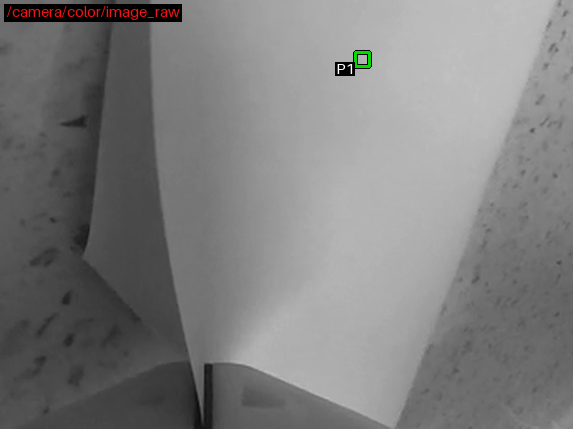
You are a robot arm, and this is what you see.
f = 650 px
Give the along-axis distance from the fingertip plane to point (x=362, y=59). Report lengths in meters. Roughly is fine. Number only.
0.03
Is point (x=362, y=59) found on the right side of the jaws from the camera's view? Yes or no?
yes
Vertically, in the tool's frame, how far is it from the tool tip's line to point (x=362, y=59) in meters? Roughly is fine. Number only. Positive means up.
+0.04
